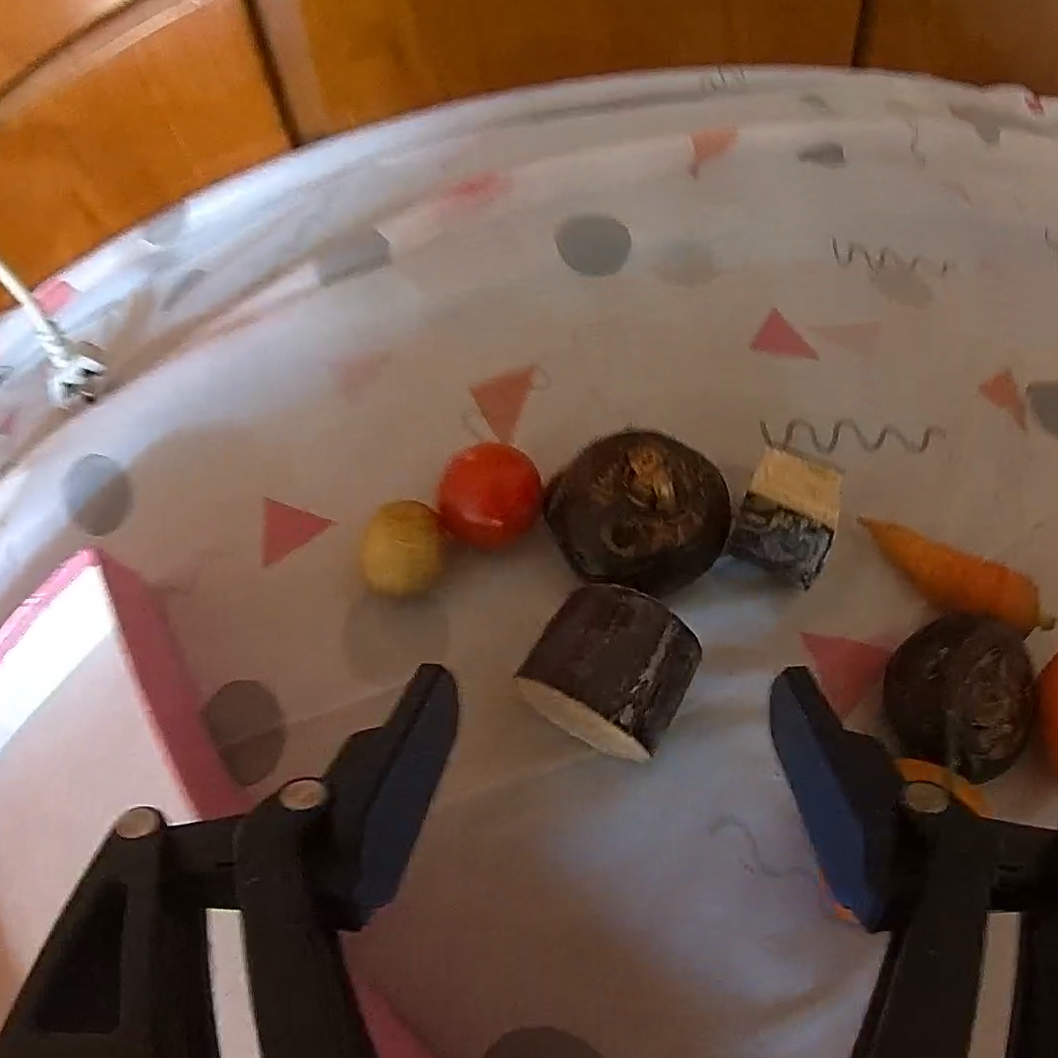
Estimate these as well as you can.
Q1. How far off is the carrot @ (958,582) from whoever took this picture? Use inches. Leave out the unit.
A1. 5.8

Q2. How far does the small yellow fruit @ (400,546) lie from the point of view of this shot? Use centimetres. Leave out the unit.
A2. 14.5

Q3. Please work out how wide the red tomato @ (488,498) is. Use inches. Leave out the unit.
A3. 1.1

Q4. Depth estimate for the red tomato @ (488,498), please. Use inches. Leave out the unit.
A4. 6.0

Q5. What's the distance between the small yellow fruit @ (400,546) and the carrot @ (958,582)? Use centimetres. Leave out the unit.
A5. 14.9

